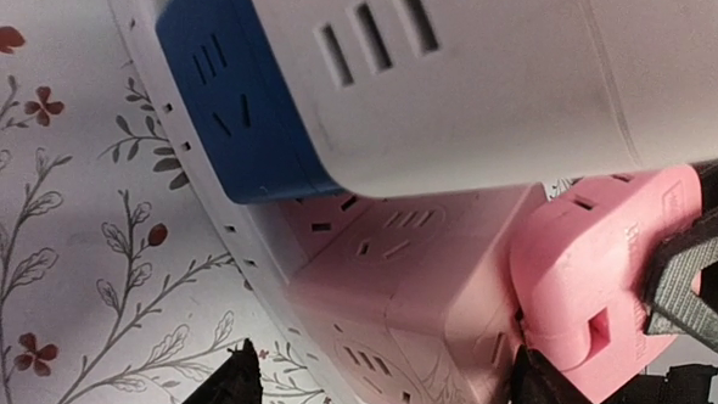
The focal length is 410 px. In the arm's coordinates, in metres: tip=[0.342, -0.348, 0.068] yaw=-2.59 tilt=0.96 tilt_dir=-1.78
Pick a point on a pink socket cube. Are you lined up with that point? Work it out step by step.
Pink socket cube: at (400, 292)
Going straight down, the gripper lands at: (385, 373)
Gap right in the image ~ -0.004 m
Gap up in the image ~ 0.021 m
Image right, in the arm's axes = (cos(yaw), sin(yaw)) = (cos(-2.59), sin(-2.59)) = (-0.852, -0.524)
Image up, in the arm's axes = (-sin(yaw), cos(yaw)) = (0.524, -0.852)
Move = gap right * image right + gap up * image up = -0.004 * (-0.852, -0.524) + 0.021 * (0.524, -0.852) = (0.014, -0.016) m
New position = tip + move = (0.342, -0.348) + (0.014, -0.016) = (0.356, -0.364) m
Length of the move = sqrt(0.014**2 + (-0.016)**2) = 0.021 m
Lined up (within 0.02 m)? 0.021 >= 0.02, so no
